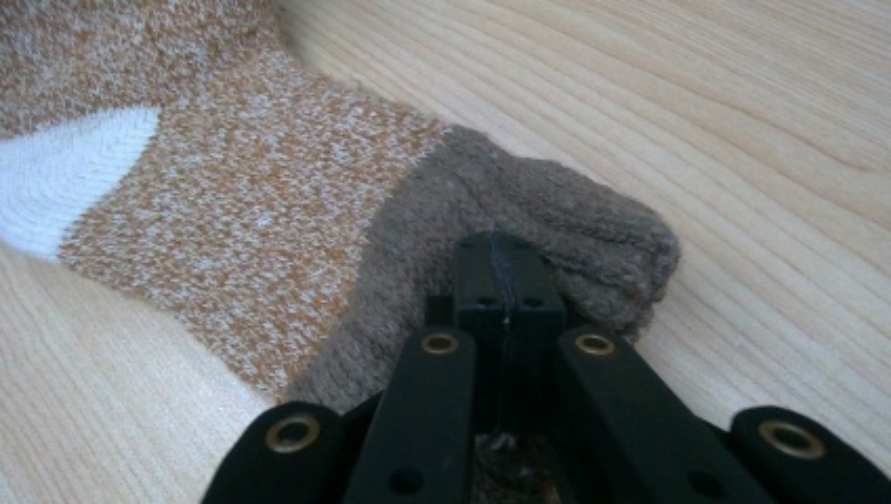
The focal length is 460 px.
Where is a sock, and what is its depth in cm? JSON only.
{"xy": [263, 211], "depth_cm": 13.2}
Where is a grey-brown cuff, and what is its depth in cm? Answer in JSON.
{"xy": [557, 221], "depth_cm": 10.9}
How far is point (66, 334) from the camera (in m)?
0.138
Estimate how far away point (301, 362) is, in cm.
10.3
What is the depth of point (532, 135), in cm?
15.3
